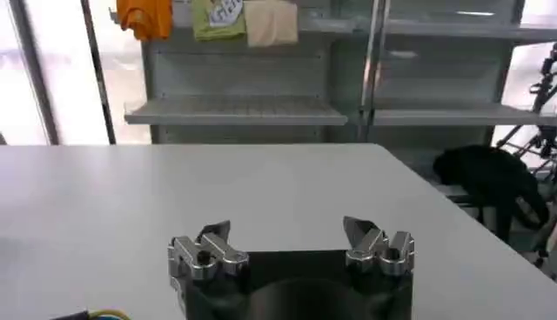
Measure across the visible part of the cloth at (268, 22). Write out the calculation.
Real span: about 18.6 cm
Edges: (247, 23), (297, 22)
Apparent span = sqrt((297 - 247)^2 + (23 - 22)^2) = 50 px
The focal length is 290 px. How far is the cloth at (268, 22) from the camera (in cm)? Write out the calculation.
Distance from the camera = focal length * real span / apparent span = 290 * 18.6 / 50 = 107.9 cm
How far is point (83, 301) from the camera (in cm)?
25.3
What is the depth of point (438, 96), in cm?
160.9
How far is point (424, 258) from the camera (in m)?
0.32
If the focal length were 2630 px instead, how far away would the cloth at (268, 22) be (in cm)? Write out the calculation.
Distance from the camera = focal length * real span / apparent span = 2630 * 18.6 / 50 = 978.4 cm
